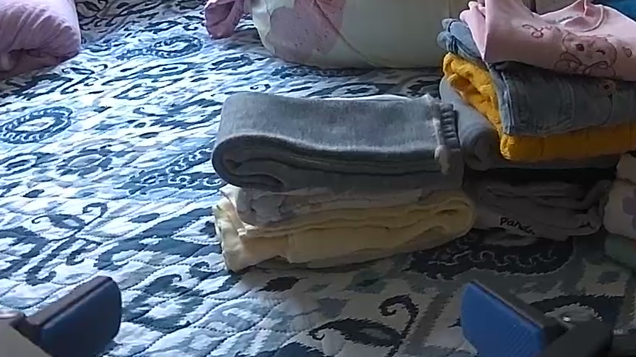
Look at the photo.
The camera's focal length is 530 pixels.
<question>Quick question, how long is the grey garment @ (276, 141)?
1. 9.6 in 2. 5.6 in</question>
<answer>1</answer>
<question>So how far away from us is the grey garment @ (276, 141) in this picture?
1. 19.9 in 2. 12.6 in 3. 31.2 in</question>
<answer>1</answer>
